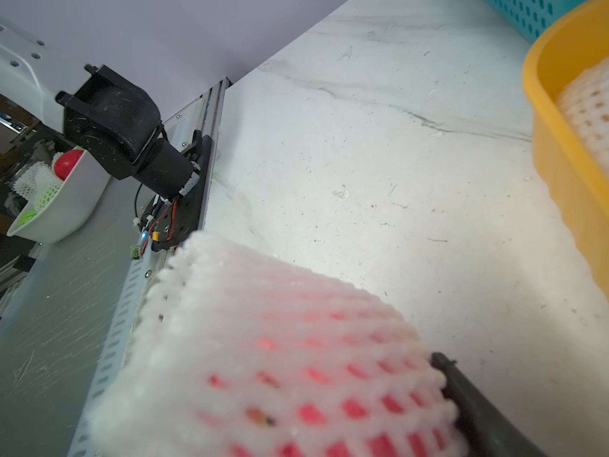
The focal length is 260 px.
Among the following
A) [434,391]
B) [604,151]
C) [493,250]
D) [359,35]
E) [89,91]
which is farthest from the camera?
[359,35]

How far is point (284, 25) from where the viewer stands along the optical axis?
20.54 inches

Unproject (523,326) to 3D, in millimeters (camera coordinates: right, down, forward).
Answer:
(112, 47, 124)

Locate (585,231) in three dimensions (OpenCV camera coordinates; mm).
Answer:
(133, 1, 111)

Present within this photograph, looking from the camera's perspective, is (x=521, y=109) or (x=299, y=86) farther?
(x=299, y=86)

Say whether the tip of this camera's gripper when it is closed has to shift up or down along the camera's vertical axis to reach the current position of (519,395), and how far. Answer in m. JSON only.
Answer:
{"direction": "down", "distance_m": 0.024}

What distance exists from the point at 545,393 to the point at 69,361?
454mm

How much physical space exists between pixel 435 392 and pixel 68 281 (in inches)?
22.59

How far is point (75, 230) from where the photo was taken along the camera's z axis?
1.850ft

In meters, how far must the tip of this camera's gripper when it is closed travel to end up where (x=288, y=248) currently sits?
0.144

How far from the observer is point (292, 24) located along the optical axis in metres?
0.520

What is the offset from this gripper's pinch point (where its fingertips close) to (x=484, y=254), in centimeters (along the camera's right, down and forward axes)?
(10.2, -3.4, 5.2)

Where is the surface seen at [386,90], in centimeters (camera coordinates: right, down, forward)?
(9.0, -14.1, 27.1)

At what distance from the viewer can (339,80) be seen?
0.331 m

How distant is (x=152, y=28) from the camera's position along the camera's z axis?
1.714 feet

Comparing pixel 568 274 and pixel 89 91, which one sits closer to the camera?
pixel 568 274

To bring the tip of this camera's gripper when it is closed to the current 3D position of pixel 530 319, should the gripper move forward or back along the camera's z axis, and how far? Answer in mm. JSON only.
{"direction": "forward", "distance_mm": 28}

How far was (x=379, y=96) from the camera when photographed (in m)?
0.271

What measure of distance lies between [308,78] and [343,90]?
0.291 feet

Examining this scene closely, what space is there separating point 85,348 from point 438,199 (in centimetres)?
41.7

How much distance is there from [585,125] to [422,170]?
0.103m

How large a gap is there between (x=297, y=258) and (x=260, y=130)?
0.225 metres

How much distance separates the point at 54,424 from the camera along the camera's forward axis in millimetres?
288

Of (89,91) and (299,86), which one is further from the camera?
(299,86)

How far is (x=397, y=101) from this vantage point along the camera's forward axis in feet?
0.830

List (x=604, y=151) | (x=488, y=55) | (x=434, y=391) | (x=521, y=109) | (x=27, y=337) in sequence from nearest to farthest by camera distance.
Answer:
1. (x=434, y=391)
2. (x=604, y=151)
3. (x=521, y=109)
4. (x=488, y=55)
5. (x=27, y=337)

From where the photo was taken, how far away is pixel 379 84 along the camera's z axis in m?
0.282
